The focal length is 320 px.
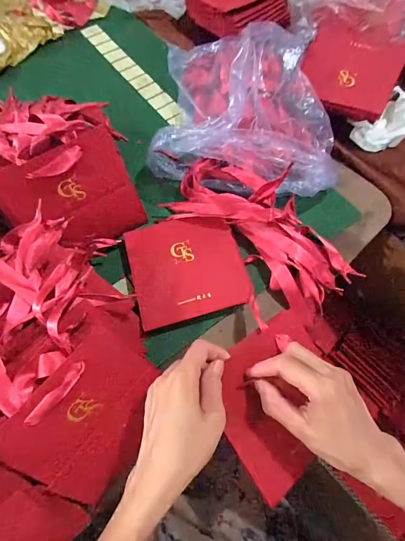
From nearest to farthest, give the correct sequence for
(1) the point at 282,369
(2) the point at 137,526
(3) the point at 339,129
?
(2) the point at 137,526 < (1) the point at 282,369 < (3) the point at 339,129

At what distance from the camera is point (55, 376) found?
11.38 inches

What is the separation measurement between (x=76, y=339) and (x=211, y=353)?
13.4 cm

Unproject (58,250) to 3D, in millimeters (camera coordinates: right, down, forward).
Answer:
(-169, -23, 375)

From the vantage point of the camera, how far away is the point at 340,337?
641mm

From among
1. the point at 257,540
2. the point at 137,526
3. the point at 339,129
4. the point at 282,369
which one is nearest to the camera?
the point at 137,526

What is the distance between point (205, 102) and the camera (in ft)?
1.711

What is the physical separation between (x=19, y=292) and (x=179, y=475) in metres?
0.236

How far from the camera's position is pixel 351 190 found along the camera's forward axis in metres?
0.481

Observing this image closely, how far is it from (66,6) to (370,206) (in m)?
0.692

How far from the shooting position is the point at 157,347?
0.388m

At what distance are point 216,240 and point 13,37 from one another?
0.570 m

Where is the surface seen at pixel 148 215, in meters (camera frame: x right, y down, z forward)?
(-0.080, -0.082, 0.474)

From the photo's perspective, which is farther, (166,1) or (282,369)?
(166,1)

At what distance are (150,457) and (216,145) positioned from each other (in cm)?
35.2

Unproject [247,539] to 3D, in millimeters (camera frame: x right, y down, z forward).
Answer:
(55, 334, 396)

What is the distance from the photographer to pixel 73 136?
360 millimetres

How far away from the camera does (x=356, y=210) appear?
0.458 metres

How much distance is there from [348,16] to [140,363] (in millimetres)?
668

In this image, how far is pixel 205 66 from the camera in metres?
0.536

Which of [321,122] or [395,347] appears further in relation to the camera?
[395,347]

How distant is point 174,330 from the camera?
1.304 ft

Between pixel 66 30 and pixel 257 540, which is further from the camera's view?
pixel 66 30
